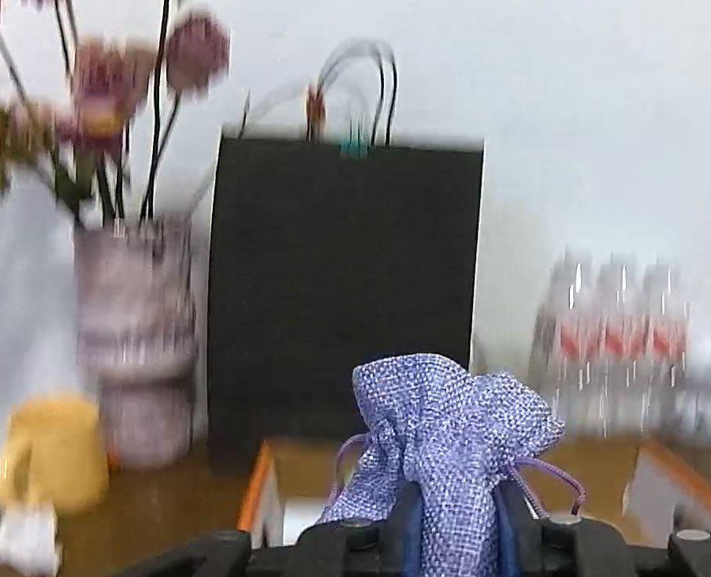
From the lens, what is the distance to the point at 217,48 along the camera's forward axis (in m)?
0.460

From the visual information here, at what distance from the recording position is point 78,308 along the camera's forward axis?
1.787 feet

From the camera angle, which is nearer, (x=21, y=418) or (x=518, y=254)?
(x=21, y=418)

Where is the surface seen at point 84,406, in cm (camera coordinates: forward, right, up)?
(52.3, -26.7, -10.5)

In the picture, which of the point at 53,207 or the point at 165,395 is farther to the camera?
the point at 53,207

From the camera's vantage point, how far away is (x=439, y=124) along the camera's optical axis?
0.650 metres

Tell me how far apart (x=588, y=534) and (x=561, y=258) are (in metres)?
0.633

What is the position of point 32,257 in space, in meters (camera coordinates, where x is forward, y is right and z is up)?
(0.644, -0.398, 0.047)

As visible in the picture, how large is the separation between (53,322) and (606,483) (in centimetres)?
63.6

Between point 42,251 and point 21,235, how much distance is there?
39 millimetres

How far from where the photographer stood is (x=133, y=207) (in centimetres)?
54.9

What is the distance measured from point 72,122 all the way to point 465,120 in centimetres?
42.3

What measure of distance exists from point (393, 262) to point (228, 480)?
264 mm

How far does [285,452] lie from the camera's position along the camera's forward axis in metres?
0.458

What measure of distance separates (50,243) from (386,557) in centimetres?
67.2

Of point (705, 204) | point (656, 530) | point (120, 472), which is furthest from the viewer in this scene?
point (705, 204)

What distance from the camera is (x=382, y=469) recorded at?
15.7 centimetres

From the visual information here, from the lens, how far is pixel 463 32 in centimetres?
63.4

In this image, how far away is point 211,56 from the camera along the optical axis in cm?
45.8

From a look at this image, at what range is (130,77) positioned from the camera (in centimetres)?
42.9

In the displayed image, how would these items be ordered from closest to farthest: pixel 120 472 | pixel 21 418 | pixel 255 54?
1. pixel 21 418
2. pixel 120 472
3. pixel 255 54

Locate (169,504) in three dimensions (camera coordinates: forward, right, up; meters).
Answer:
(0.495, -0.176, -0.190)
